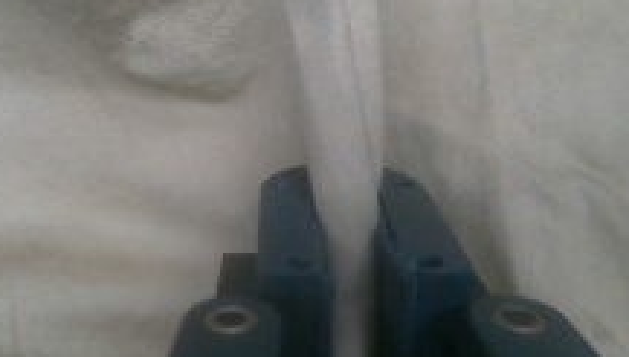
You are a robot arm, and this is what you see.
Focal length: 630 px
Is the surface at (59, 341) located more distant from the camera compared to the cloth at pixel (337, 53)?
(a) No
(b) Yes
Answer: (b) Yes
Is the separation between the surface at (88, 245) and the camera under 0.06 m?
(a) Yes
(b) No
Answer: (b) No
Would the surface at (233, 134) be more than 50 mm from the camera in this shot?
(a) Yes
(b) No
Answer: (a) Yes
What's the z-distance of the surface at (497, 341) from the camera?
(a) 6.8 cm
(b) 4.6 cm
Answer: (a) 6.8 cm
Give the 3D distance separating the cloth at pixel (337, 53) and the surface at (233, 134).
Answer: 2.9 cm
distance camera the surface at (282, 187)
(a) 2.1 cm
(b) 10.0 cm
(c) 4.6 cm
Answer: (b) 10.0 cm
